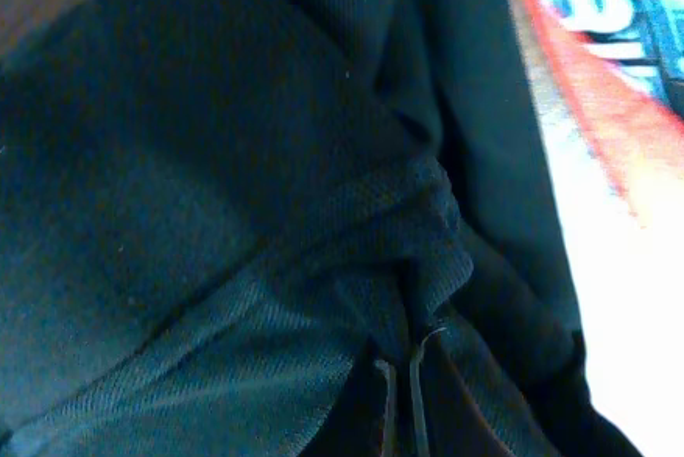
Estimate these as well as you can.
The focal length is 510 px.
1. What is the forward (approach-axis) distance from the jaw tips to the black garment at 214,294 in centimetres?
approx. 3.0 cm
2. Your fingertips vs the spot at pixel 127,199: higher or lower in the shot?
lower
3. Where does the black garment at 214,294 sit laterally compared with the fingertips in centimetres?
4.6 cm to the left
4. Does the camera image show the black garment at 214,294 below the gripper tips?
no
